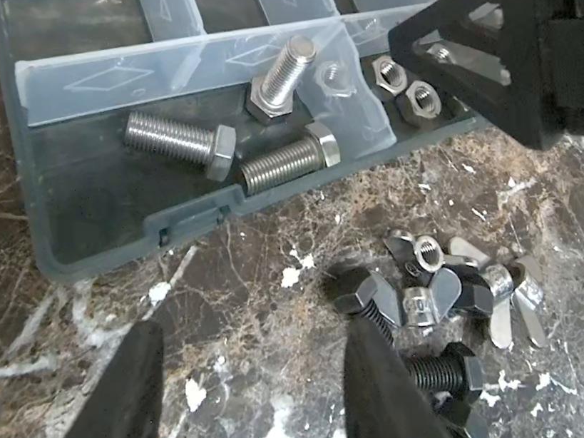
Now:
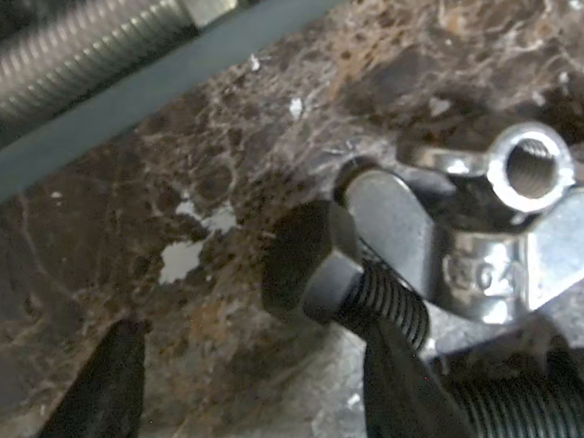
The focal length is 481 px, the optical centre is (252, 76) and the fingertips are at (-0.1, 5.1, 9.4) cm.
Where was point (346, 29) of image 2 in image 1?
[356, 191]
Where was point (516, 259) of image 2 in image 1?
[427, 298]
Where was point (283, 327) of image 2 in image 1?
[332, 320]
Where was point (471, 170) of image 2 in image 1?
[409, 251]
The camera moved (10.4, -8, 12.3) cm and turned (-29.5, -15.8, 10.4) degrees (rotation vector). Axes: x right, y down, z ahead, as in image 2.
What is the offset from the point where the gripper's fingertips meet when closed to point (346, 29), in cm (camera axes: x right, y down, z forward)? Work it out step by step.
In image 1: (356, 191)
Lens distortion: small
Without the rotation = (356, 191) rotated by (29.5, 15.8, -10.4) degrees = (512, -102)
Shift in x = 512 − 346 = 166 px
Pixels from centre = 512 − 252 = 260 px
Depth = (focal length × move right − pixels from centre × move ahead) ÷ shift = (481 × 10.4 − 260 × 12.3) ÷ 166 = (5002.4 − 3198) ÷ 166 = 1804.4 ÷ 166 = 10.9 cm
Right of the camera = (x − centre x) × depth ÷ focal length = (346 − 252) × 10.9 ÷ 481 = 2.1 cm
Down from the camera = (y − centre y) × depth ÷ focal length = (29 − 76) × 10.9 ÷ 481 = -1.1 cm
Offset = (right, down, depth) − fingertips = (2.1, -1.1, 10.9) − (-0.1, 5.1, 9.4) = (2.2, -6.2, 1.5) cm
Is that point where the fingertips would close? no
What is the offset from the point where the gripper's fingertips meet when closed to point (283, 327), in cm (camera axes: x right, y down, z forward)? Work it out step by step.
In image 1: (332, 320)
Lens distortion: small
Without the rotation = (332, 320) rotated by (29.5, 15.8, -10.4) degrees = (485, 33)
Shift in y = 33 − 327 = -294 px
Pixels from centre = 33 − 76 = -43 px
Depth = (focal length × move down − pixels from centre × move ahead) ÷ shift = (481 × (-8) − (-43) × 12.3) ÷ (-294) = (-3848 − (-528.9)) ÷ (-294) = -3319.1 ÷ (-294) = 11.3 cm
Right of the camera ≈ 0.7 cm
Down from the camera ≈ 5.5 cm
Offset = (right, down, depth) − fingertips = (0.7, 5.5, 11.3) − (-0.1, 5.1, 9.4) = (0.8, 0.4, 1.9) cm
Is that point where the fingertips would close? maybe
